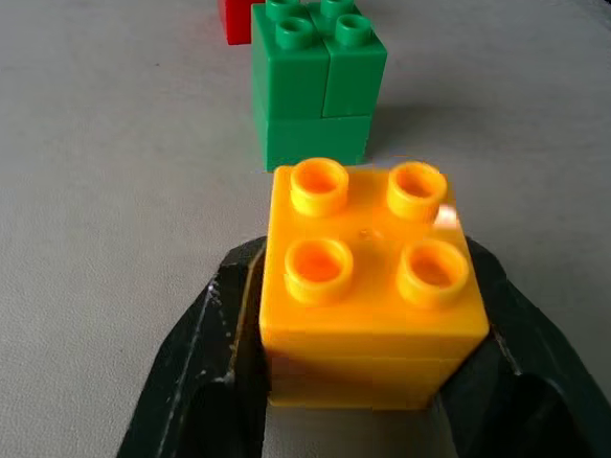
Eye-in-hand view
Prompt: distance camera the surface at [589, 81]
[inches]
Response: The depth is 7 in.

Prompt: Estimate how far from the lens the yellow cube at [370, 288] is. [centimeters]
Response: Looks like 7 cm.

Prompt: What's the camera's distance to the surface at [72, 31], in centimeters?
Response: 18 cm.

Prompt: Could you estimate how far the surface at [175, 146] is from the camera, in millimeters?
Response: Maybe 135 mm.

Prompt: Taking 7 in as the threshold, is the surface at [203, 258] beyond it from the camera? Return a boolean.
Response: false

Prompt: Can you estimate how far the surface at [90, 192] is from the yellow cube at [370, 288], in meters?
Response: approx 0.09 m

